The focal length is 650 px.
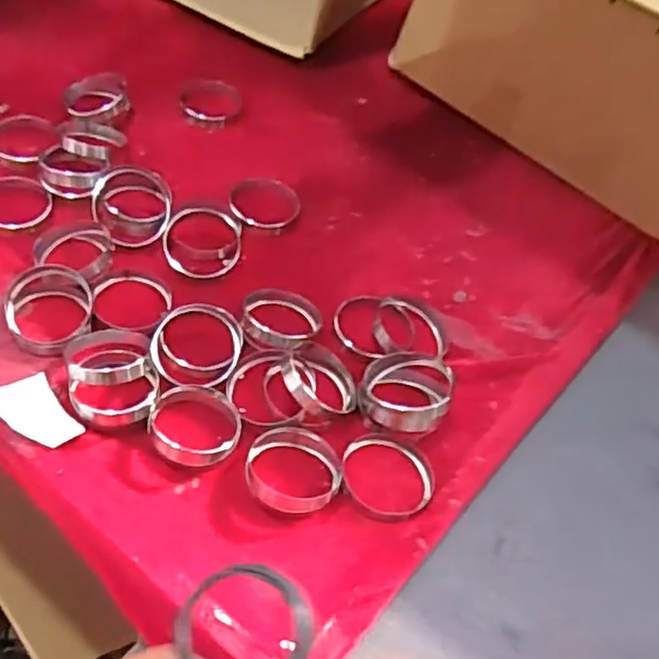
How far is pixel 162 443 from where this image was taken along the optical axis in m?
0.478

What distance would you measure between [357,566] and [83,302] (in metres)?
0.320

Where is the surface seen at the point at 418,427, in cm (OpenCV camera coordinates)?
(6.9, 8.2, 54.9)

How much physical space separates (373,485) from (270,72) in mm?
535

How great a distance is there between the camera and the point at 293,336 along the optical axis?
0.587 meters

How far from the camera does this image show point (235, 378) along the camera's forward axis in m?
0.552

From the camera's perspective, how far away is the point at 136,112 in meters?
0.754

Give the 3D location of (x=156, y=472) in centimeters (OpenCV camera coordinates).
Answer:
(-13.1, 10.8, 47.3)

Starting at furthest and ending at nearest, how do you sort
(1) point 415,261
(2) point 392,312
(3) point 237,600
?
1. (1) point 415,261
2. (2) point 392,312
3. (3) point 237,600

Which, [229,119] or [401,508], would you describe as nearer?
[401,508]

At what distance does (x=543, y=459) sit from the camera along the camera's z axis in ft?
1.903

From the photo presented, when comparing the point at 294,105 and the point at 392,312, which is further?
the point at 294,105

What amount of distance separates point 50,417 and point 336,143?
0.467 metres

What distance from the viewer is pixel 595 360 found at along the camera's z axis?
667 mm

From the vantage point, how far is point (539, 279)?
70.3 centimetres

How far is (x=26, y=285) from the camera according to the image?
544 millimetres

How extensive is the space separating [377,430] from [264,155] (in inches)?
14.16

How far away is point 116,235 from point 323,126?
0.295 m

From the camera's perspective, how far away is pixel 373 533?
0.486 metres

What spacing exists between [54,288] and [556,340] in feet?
1.490

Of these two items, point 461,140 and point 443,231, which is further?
point 461,140

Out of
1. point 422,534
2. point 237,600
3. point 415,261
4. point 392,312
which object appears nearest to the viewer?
point 237,600

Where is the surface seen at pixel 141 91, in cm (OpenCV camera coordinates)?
(-21.7, -26.1, 77.6)
